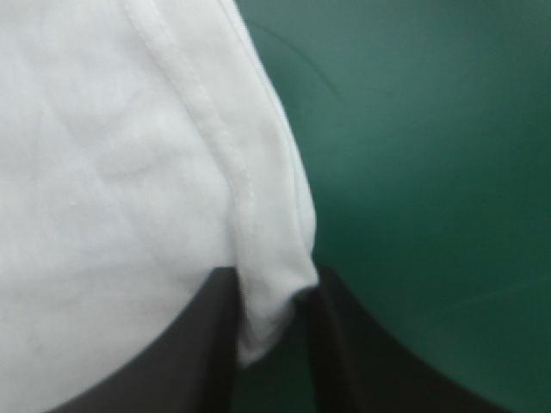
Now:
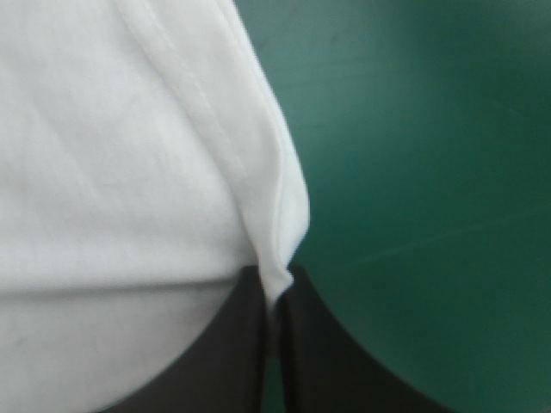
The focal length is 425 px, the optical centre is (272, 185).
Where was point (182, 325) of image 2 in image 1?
hidden
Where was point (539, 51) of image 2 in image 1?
out of view
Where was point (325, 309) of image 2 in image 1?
on the gripper
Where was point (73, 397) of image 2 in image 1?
out of view
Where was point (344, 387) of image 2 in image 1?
on the gripper
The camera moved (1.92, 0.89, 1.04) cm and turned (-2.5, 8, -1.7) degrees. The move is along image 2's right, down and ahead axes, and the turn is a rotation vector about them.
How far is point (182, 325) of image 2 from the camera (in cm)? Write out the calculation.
In image 1: hidden, so can't triangulate
Estimated depth ≈ 11.8 cm
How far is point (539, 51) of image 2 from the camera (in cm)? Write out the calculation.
In image 1: out of view, so can't triangulate
Estimated depth ≈ 12.0 cm
